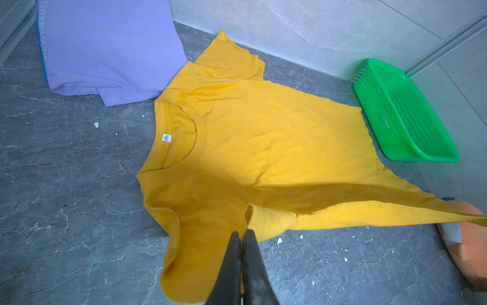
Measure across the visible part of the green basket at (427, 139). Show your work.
True size ≈ 33.9 cm
Opposite edges: (366, 63), (426, 160)
Size in pixels = √((426 − 366)² + (160 − 63)²) = 114 px
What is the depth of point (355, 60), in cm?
63.3
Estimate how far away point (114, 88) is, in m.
0.306
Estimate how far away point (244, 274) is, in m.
0.070
